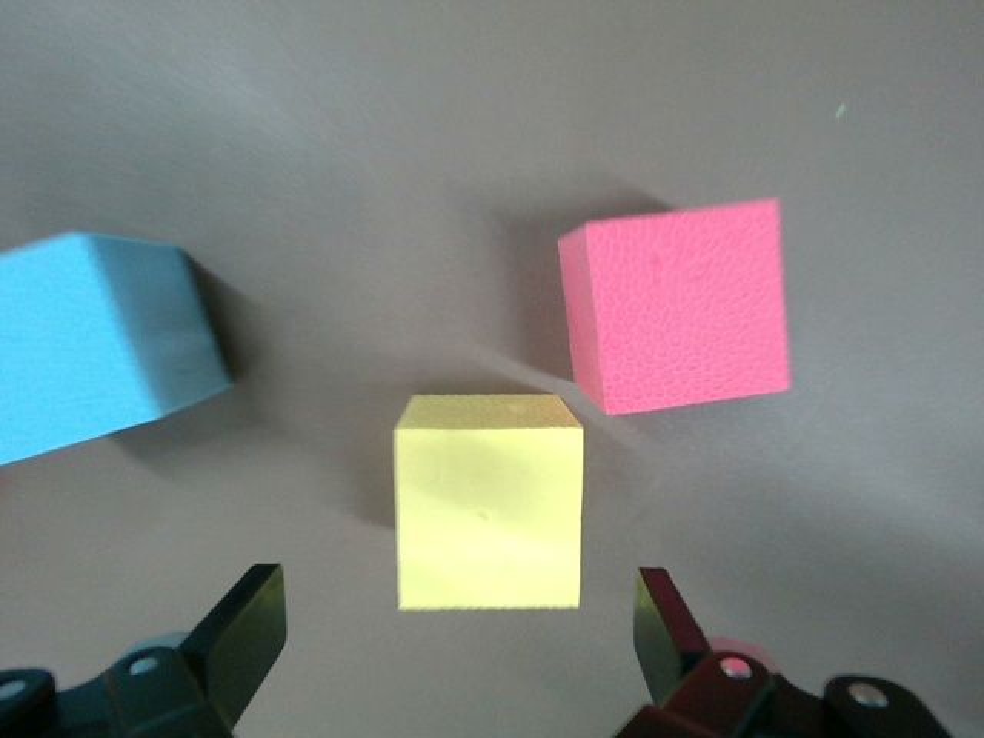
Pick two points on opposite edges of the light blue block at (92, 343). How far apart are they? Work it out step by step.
Real size ≈ 6.1 cm
Opposite edges: (61, 236), (117, 429)
Size in the image = √((117 - 61)² + (429 - 236)²) = 201 px
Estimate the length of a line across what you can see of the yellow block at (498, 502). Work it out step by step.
Real size ≈ 5.9 cm
Opposite edges: (397, 502), (580, 502)
Size in the image = 580 - 397 = 183 px
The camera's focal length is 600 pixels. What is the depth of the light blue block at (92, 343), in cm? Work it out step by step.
Distance from the camera = focal length × real size / size in the image = 600 × 6.1 / 201 = 18.2 cm
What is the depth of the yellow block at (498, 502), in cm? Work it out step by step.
Distance from the camera = focal length × real size / size in the image = 600 × 5.9 / 183 = 19.3 cm
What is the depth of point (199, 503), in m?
0.253
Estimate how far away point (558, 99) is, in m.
0.234
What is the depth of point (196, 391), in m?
0.211
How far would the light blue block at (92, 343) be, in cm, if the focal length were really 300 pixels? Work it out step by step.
Distance from the camera = focal length × real size / size in the image = 300 × 6.1 / 201 = 9.1 cm
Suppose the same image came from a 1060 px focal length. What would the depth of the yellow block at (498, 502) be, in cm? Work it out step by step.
Distance from the camera = focal length × real size / size in the image = 1060 × 5.9 / 183 = 34.2 cm
